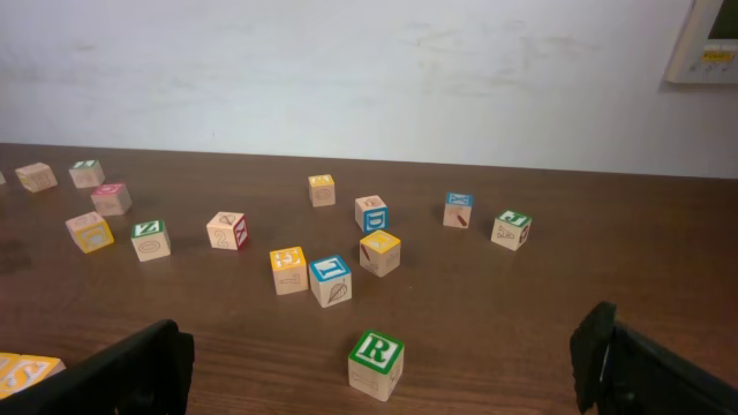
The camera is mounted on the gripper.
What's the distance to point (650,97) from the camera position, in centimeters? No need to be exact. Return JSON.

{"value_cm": 54}

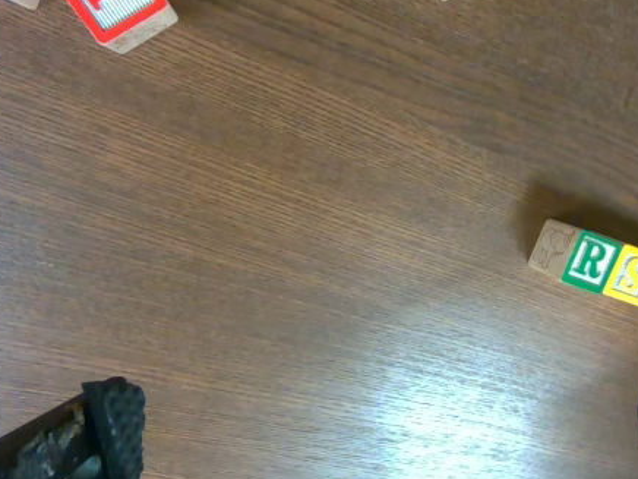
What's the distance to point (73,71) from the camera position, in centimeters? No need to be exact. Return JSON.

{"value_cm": 21}

